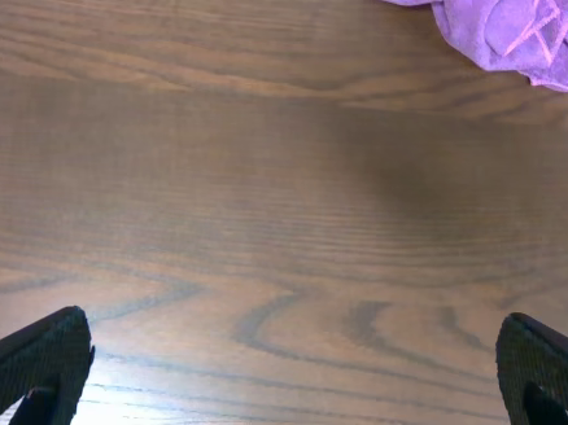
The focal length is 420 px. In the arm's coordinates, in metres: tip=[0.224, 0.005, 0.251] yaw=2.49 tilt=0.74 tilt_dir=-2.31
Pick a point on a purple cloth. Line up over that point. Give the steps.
Purple cloth: pixel (556, 18)
Going straight down, the gripper lands at: (266, 330)
Error right in the image ≈ 0.274 m
Error up in the image ≈ 0.284 m
Image right, in the arm's axes = (cos(yaw), sin(yaw)) = (cos(2.49), sin(2.49)) = (-0.795, 0.606)
Image up, in the arm's axes = (-sin(yaw), cos(yaw)) = (-0.606, -0.795)
Move = error right × image right + error up × image up = 0.274 × (-0.795, 0.606) + 0.284 × (-0.606, -0.795) = (-0.390, -0.060) m
New position = tip + move = (0.224, 0.005) + (-0.390, -0.060) = (-0.166, -0.055) m
Length of the move = √((-0.390)² + (-0.060)²) = 0.395 m
Lined up already (within 0.02 m)? 0.395 ≥ 0.02, so no
